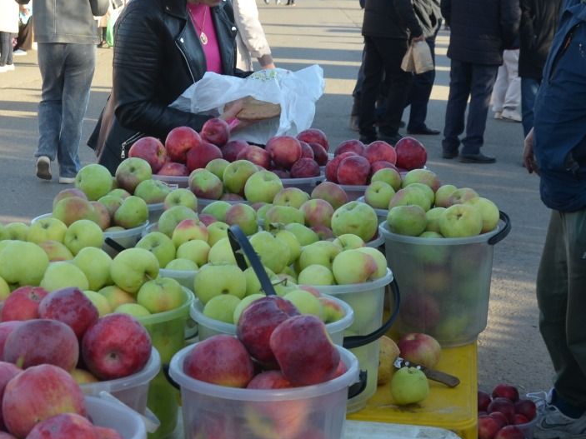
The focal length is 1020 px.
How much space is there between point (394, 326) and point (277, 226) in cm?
49

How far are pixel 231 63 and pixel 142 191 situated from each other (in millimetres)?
1631

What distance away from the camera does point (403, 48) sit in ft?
34.3

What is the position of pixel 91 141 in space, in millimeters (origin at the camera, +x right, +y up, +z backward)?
(-1048, 407, -5213)

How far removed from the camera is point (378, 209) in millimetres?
3286

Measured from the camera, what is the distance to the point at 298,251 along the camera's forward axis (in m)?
2.63

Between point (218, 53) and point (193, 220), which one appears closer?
point (193, 220)

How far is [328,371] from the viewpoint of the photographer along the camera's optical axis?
172 centimetres

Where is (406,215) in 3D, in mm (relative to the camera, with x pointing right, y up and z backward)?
(330, 13, -2994)

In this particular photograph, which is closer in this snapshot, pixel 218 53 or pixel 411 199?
pixel 411 199

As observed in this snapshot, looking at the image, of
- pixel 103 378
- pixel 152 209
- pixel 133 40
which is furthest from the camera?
pixel 133 40

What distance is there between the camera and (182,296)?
2.19m

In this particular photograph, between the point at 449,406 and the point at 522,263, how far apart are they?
4.60m

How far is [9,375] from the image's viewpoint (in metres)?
1.54

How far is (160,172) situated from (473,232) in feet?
4.05

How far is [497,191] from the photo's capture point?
906cm

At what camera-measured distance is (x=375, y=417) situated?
8.11 feet

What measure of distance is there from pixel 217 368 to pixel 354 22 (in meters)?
32.0

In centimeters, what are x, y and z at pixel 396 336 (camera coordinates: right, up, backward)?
(30, -34, -303)

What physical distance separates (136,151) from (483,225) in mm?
1384

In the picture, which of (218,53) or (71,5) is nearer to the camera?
(218,53)

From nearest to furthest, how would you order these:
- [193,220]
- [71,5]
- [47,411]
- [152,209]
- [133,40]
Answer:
[47,411], [193,220], [152,209], [133,40], [71,5]

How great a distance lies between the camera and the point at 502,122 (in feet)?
42.9
